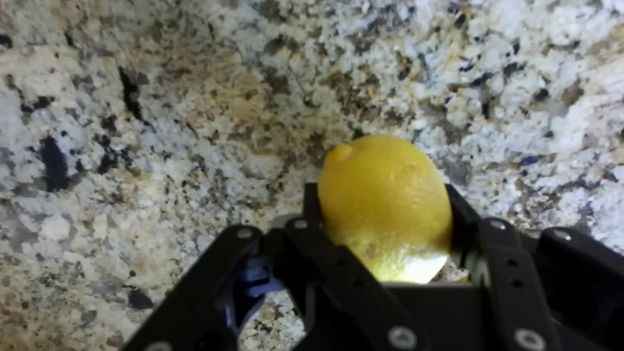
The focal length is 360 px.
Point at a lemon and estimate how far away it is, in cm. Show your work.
Location: (384, 201)
Edge pixels: (321, 209), (450, 209)
Span in the image = 450 − 321 = 129 px
Physical span ≈ 5.0 cm
Distance from the camera = focal length × physical span ÷ span in the image = 360 × 5.0 ÷ 129 = 14.0 cm
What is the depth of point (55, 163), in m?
0.203
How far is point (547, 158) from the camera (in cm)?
18.1
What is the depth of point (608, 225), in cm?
18.8
